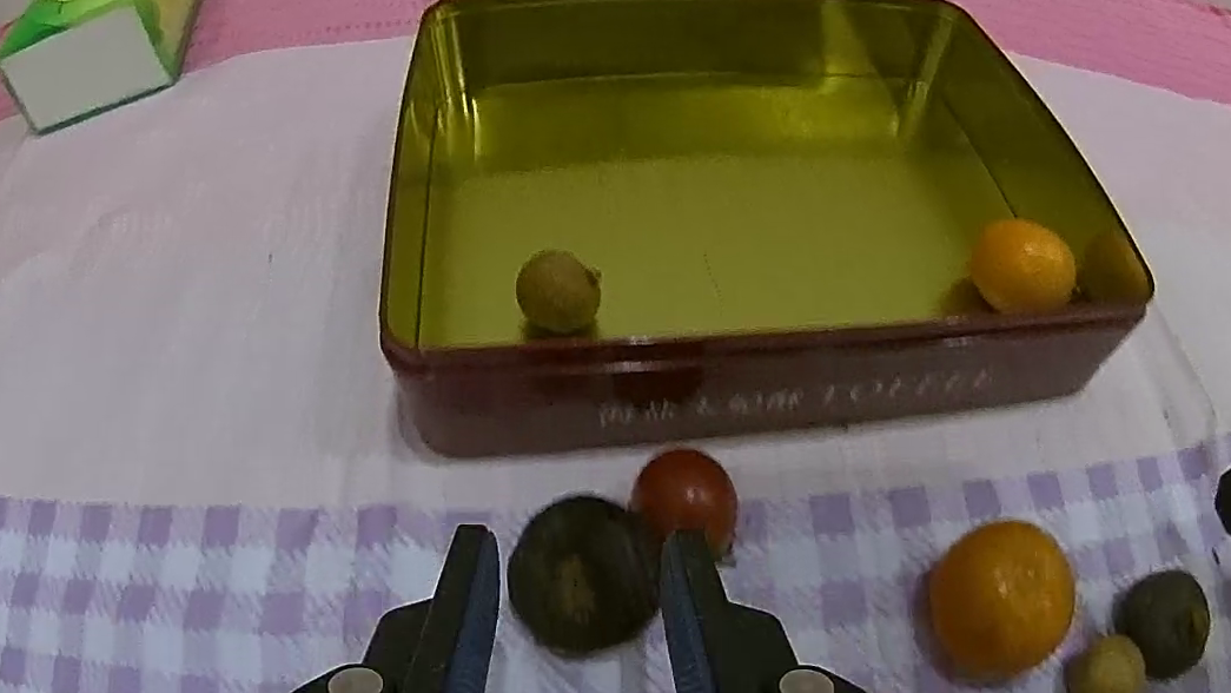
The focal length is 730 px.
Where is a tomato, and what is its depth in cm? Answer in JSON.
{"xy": [685, 493], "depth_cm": 17.5}
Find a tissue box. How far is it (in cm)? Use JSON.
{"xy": [100, 55], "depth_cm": 29.8}
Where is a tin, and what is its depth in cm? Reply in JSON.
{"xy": [760, 374], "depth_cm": 17.9}
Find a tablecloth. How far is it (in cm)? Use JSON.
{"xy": [100, 316], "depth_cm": 24.2}
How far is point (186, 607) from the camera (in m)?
0.181
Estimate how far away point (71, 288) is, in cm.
25.2
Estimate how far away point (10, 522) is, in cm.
19.3
